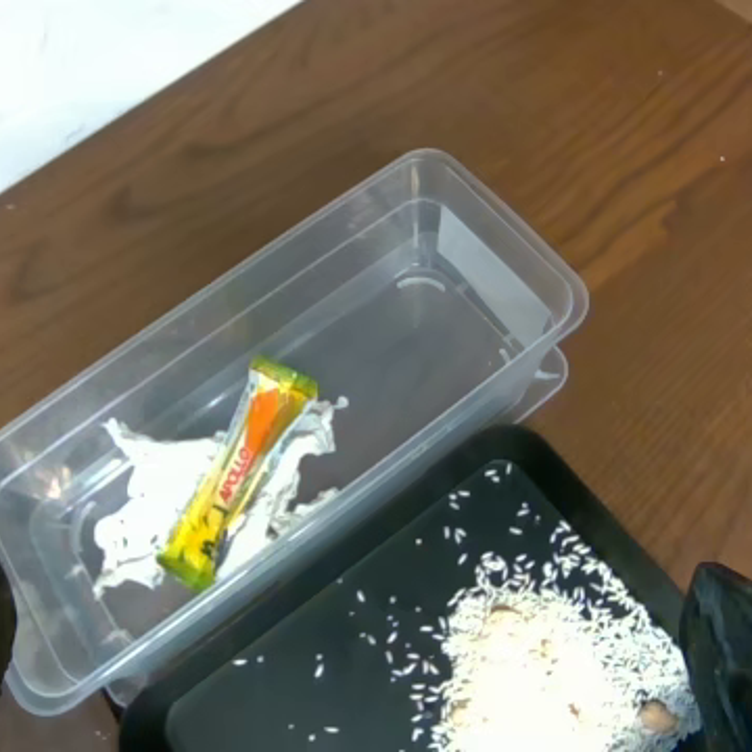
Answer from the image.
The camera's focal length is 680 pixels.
i need the depth for the black tray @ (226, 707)
Use metres. Answer: 0.369 meters.
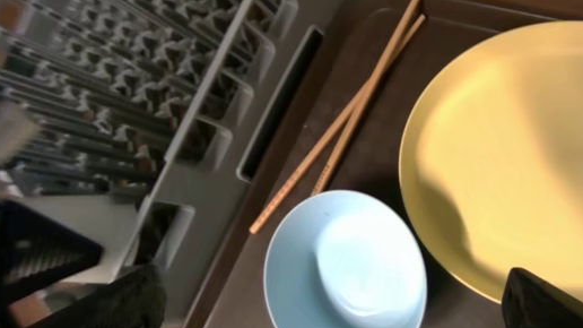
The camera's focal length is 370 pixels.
i need the depth for the yellow plate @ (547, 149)
Use metres. Answer: 0.239 meters.
